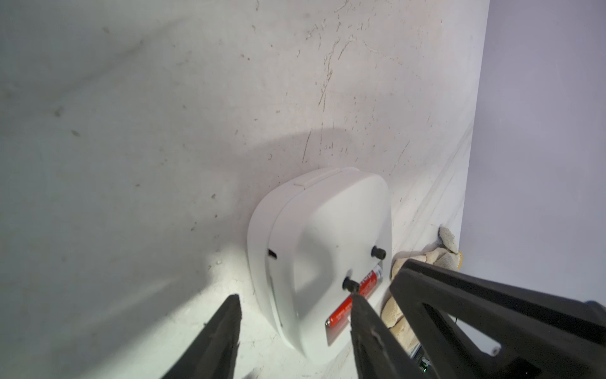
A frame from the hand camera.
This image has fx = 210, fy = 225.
Operator: Is the point at <88, 302> more remote from the camera than the point at <209, 297>?
(1) No (2) Yes
Robot: 1
Operator: Is the point at <525, 207> more remote from the camera than the point at <250, 63>?
(1) Yes (2) No
Robot: 1
Operator: Is the white alarm near <315, 229> more remote from the camera than the point at <488, 265>?
(1) Yes (2) No
Robot: 2
Operator: Quick check: how far is the white alarm near <315, 229> from the point at <488, 265>?
(1) 37 cm (2) 65 cm
Robot: 2
Operator: I'm checking: the point at <203, 302> further than 6 cm from the camera?
(1) Yes (2) No
Robot: 1
Operator: I'd like to know the distance between the point at <525, 207> and the point at <209, 297>.
(1) 195 cm (2) 65 cm (3) 37 cm (4) 113 cm
Robot: 2
Operator: Kindly provide the distance between the point at <203, 302> and the point at <88, 302>.
(1) 19 cm (2) 40 cm (3) 9 cm (4) 4 cm
Robot: 4
Operator: Determine the distance from the point at <331, 191> to the point at <250, 63>.
(1) 14 cm (2) 7 cm
Robot: 2
